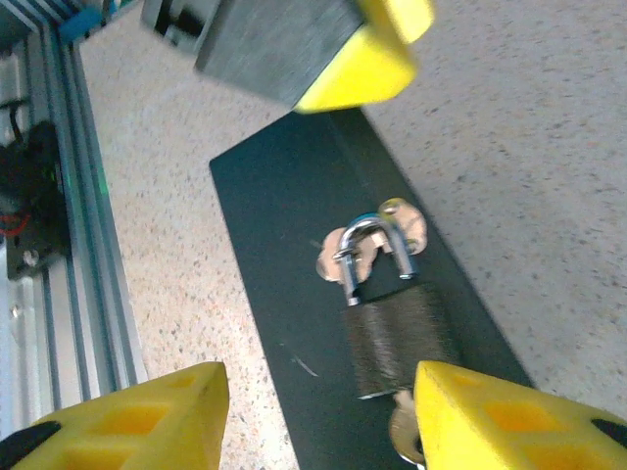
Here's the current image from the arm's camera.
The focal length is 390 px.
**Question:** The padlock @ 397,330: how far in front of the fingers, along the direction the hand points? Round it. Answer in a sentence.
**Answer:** I'd say 1 inch.

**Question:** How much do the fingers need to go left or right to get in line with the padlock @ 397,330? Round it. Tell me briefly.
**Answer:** 1 inch right, approximately.

